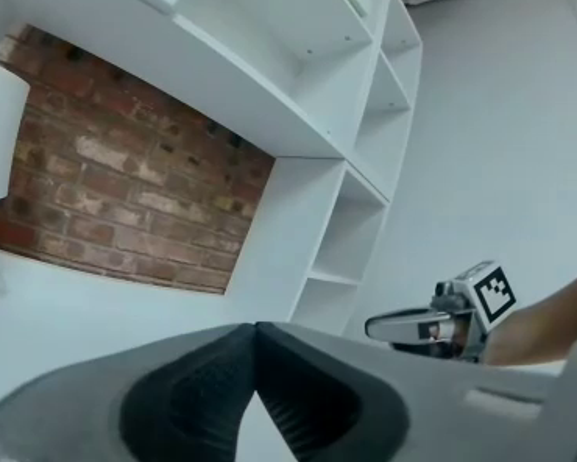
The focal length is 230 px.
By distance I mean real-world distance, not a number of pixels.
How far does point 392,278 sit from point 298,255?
1.893 ft

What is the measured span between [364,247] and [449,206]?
44.7 cm

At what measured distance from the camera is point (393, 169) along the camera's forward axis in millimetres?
688

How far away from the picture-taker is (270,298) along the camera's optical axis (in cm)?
53.4

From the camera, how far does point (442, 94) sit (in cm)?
91.6

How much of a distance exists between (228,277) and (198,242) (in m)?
0.17

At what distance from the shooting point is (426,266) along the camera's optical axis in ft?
2.77

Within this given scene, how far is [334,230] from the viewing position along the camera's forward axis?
0.77 m

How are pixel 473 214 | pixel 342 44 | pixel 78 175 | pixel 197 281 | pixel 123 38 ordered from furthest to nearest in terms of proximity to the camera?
pixel 473 214 → pixel 197 281 → pixel 342 44 → pixel 78 175 → pixel 123 38

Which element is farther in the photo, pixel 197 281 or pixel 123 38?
pixel 197 281

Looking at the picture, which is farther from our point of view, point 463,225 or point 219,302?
point 463,225

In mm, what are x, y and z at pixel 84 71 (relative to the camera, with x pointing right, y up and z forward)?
(-419, 333, 319)

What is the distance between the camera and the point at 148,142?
1.522 feet

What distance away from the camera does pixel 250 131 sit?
1.679ft

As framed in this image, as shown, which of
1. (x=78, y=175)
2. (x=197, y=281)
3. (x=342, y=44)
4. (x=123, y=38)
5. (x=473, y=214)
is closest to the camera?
(x=123, y=38)

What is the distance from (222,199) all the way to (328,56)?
503 mm

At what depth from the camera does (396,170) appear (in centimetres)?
68.4

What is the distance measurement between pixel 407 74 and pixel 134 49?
84.5 cm

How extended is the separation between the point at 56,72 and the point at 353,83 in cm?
65.7

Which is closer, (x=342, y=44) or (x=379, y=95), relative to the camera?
(x=342, y=44)

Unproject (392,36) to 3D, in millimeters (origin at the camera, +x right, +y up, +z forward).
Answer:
(403, 698, 680)

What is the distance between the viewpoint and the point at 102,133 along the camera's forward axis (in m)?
0.39

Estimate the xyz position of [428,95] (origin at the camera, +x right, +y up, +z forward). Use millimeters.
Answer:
(687, 628, 960)
